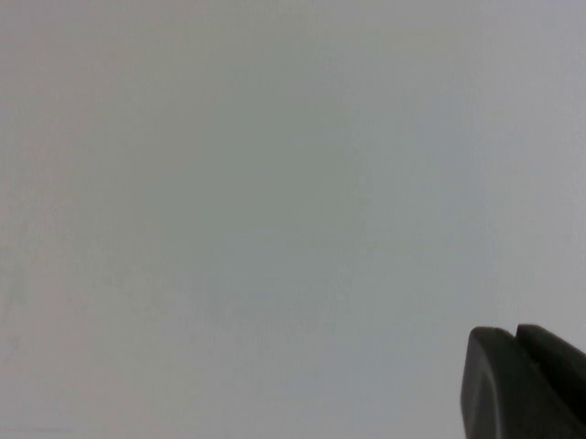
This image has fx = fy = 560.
Compute the depth of the spot at pixel (128, 236) in camera coordinates.
A) 8 inches
B) 14 inches
B
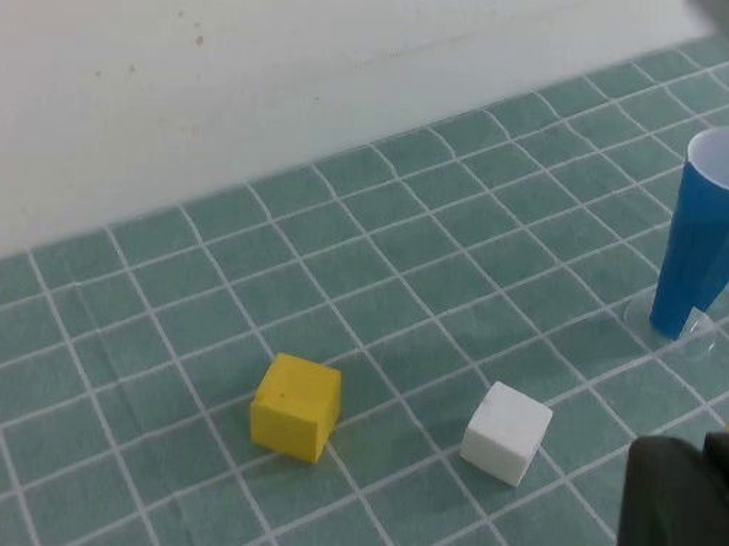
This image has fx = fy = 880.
Compute the depth of the spot at pixel (121, 339) in camera coordinates.
A) 20 inches
B) 38 inches
A
